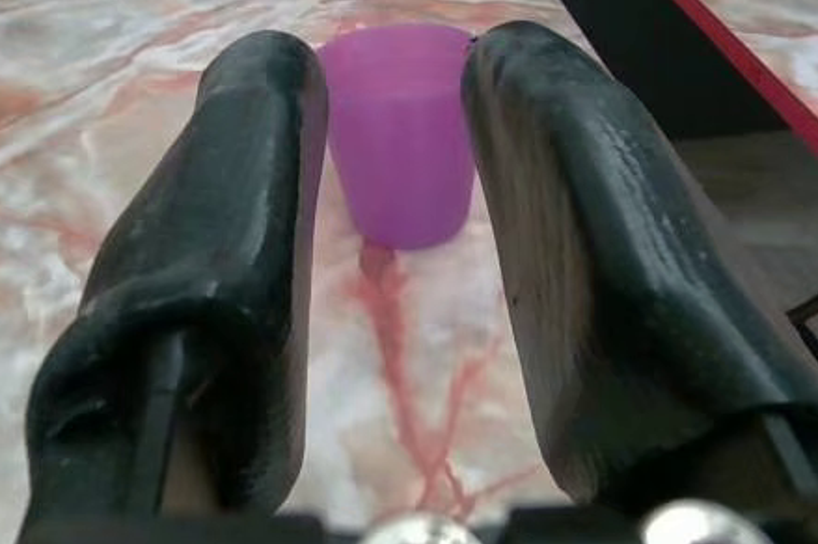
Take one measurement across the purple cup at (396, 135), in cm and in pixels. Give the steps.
True size ≈ 9.2 cm
Edge pixels: (394, 27), (400, 248)
Apparent size = √((400 - 394)² + (248 - 27)²) = 221 px
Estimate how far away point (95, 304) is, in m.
0.07
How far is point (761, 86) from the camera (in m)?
0.42
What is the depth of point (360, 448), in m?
0.24
